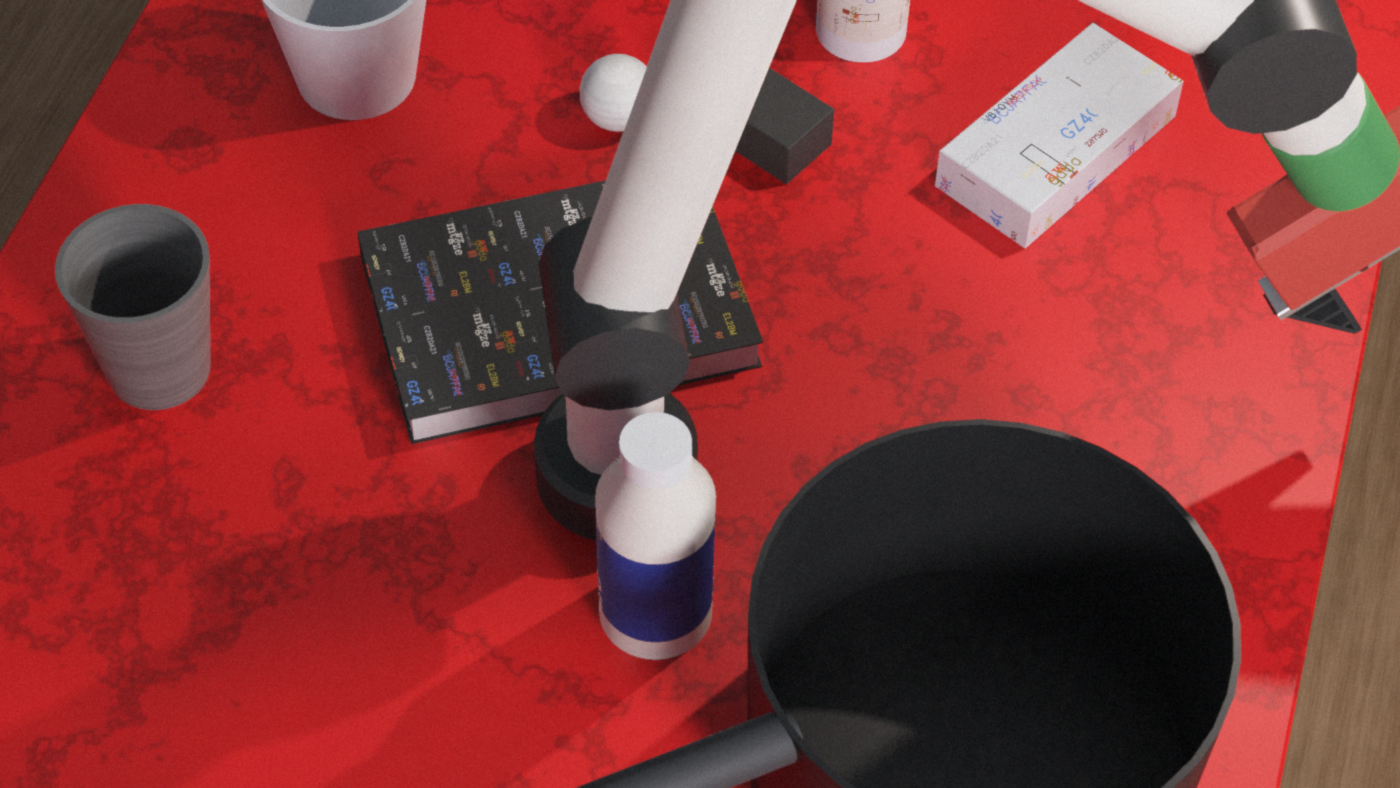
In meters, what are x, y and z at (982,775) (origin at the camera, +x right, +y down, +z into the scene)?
(0.123, 0.167, 1.161)

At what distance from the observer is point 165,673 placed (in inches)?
46.86

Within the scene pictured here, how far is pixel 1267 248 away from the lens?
1.128 metres

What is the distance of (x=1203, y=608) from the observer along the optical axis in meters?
1.117

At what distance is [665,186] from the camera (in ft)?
3.468

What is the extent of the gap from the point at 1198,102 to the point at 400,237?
0.427 m

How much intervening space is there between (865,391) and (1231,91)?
0.329m

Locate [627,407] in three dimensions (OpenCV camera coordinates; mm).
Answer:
(-32, 6, 1156)

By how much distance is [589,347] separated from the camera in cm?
111.7

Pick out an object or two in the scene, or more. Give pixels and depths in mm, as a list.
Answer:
- cup [136,282]: 1275 mm
- ball [611,90]: 1354 mm

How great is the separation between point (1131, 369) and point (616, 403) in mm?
287

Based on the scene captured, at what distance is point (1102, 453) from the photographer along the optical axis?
1128mm

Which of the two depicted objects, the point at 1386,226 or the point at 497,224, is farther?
the point at 497,224

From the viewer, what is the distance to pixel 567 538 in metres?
1.236

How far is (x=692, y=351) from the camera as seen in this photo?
1.275 meters

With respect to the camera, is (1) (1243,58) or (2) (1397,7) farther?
(2) (1397,7)

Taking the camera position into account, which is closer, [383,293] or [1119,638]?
[1119,638]

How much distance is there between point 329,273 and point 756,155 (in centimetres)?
22.6
